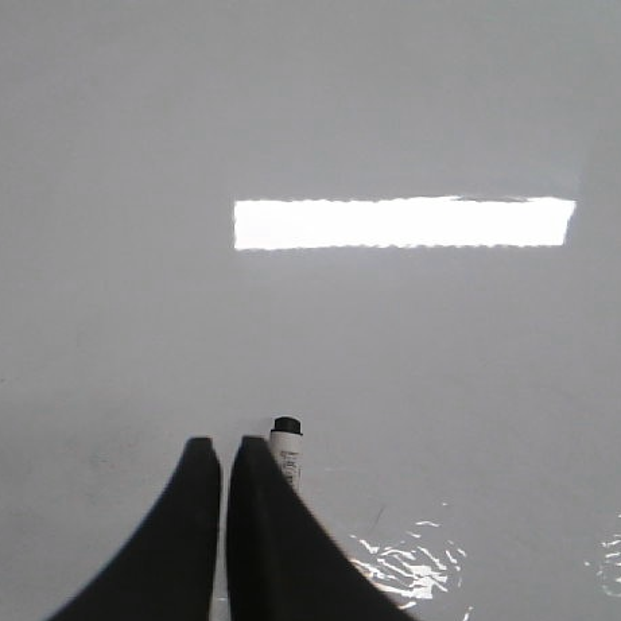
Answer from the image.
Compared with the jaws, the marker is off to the right.
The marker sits 31.7 cm from the camera.
